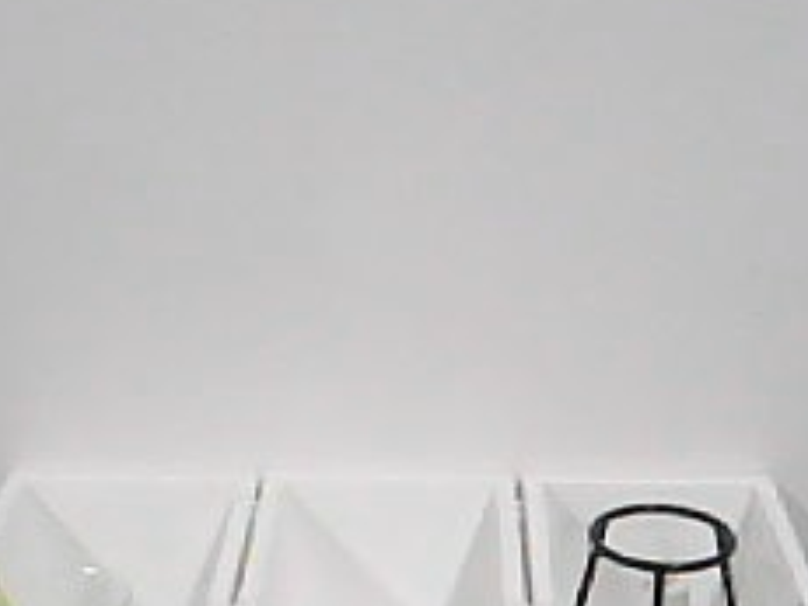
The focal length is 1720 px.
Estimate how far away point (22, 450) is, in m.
1.074
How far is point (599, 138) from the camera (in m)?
0.997
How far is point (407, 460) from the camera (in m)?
1.080
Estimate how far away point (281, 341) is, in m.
1.050
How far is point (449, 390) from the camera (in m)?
1.061
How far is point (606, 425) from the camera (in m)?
1.068
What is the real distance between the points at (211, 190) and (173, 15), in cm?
10.0
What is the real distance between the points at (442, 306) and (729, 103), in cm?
20.4
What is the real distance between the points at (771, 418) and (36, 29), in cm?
49.2
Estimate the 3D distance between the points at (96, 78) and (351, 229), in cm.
16.9
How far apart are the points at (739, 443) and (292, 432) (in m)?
0.279
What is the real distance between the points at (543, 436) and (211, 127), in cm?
27.3
